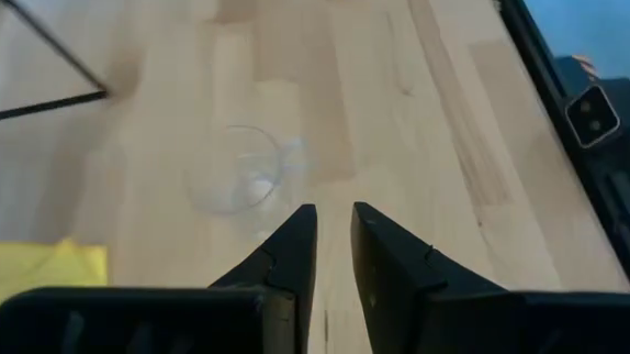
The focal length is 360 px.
measured fingertip distance to the yellow cloth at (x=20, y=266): 36.4 centimetres
